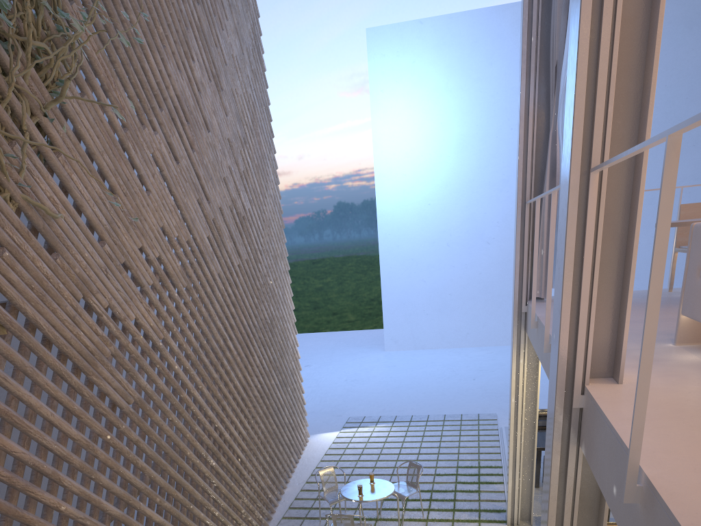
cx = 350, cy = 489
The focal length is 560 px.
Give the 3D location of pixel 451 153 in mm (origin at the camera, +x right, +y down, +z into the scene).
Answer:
(1470, -4897, 8201)

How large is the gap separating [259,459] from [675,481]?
316cm

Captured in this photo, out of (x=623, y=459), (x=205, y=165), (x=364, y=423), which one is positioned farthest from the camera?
(x=364, y=423)

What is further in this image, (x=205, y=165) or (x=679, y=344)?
(x=205, y=165)

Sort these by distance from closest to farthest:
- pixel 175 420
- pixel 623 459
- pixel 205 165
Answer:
1. pixel 623 459
2. pixel 175 420
3. pixel 205 165

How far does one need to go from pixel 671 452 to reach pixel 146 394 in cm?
191

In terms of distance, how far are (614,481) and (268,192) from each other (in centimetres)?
411

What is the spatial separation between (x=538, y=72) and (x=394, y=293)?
21.7 ft

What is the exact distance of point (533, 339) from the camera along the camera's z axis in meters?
2.73

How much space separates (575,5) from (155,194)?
1769 mm

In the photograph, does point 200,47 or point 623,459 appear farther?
point 200,47

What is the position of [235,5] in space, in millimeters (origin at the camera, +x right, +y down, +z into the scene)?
(-747, -3151, 3671)

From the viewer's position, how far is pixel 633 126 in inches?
49.3

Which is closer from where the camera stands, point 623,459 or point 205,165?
point 623,459

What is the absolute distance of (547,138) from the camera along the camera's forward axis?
282 cm

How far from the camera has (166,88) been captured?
257 cm

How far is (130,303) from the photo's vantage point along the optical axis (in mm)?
2125

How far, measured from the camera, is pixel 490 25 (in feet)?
24.6

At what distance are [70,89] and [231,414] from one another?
169cm

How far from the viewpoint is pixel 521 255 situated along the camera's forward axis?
3020 mm

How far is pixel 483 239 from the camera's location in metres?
8.58

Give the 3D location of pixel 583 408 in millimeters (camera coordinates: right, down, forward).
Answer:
(602, -209, 1455)

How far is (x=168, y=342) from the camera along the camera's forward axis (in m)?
2.47
